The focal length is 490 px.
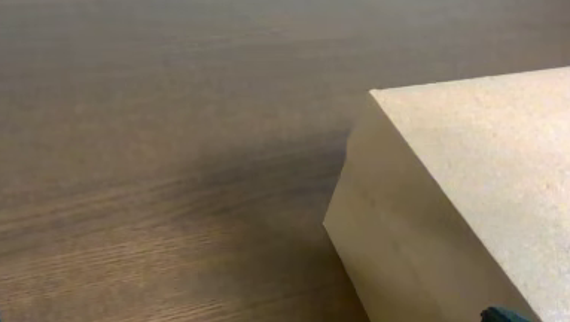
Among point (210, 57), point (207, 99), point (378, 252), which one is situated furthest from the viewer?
point (210, 57)

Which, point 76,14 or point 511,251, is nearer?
point 511,251

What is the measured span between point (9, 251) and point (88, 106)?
0.123m

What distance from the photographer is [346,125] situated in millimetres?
359

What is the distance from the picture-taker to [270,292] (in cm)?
25.2

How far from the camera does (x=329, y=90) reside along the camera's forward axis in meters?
0.386

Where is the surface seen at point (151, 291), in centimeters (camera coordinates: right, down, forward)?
(-6.9, 6.6, 24.2)

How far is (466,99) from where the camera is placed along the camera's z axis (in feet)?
0.733

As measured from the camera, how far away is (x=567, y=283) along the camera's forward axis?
158mm

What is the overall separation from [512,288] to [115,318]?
173 mm

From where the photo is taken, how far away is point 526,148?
0.669ft

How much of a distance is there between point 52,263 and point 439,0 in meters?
0.460

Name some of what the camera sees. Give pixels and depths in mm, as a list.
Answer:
- container [543, 204]: 182 mm

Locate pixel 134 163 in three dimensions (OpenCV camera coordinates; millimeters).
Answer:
(-96, 1, 301)

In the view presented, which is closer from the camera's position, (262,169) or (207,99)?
(262,169)

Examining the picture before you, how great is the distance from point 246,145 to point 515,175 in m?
0.178

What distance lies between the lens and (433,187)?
0.186 metres

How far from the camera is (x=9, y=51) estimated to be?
362 mm
